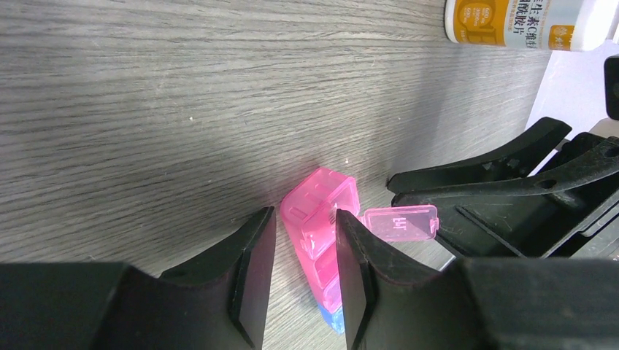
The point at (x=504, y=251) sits 0.186 m from the camera.
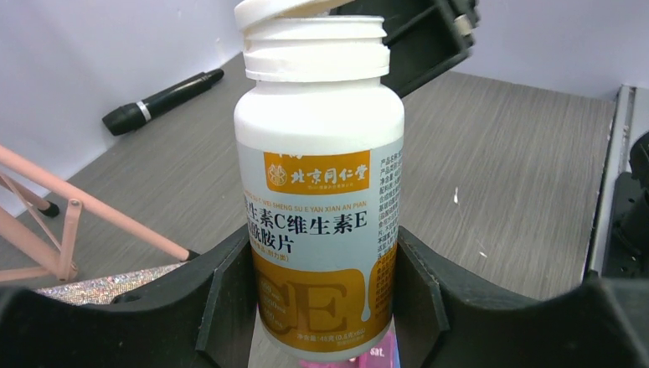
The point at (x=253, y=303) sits 0.128 m from the camera.
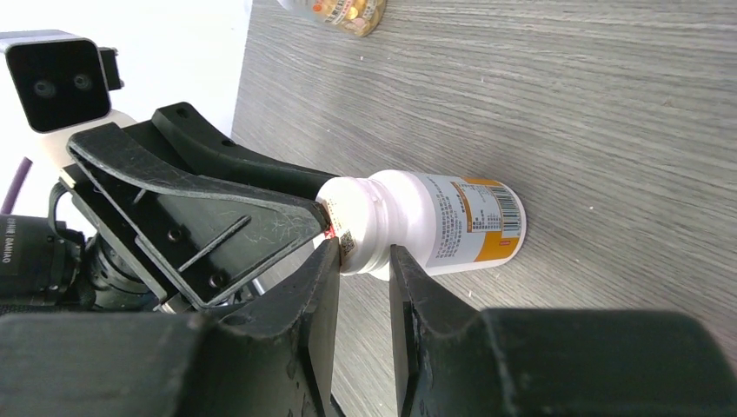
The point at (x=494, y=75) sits 0.214 m from the camera.
